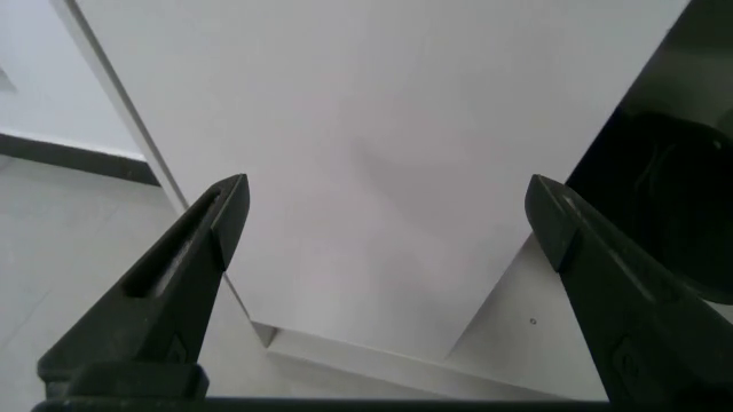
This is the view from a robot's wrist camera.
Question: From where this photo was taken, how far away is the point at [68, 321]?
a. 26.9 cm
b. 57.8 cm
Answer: b

